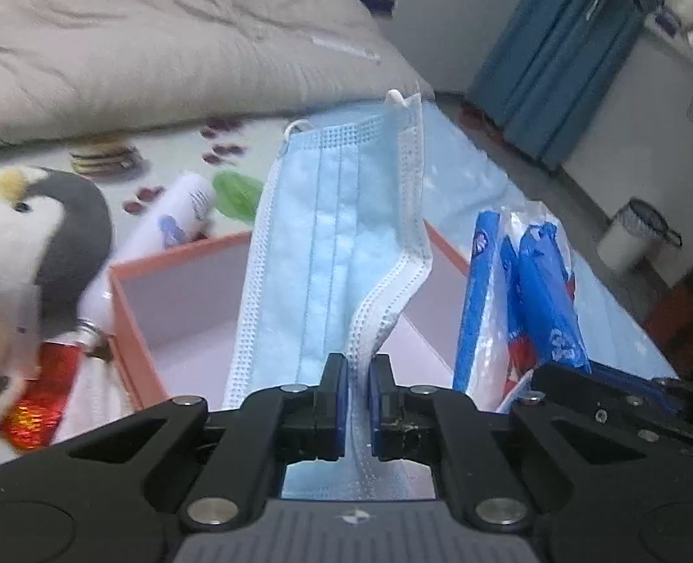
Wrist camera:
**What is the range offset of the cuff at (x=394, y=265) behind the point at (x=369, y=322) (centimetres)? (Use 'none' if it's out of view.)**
none

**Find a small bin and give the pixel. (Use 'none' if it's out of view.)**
(x=637, y=237)

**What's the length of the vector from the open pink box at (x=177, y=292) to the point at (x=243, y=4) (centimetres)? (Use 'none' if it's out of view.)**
I'd say 77.1 cm.

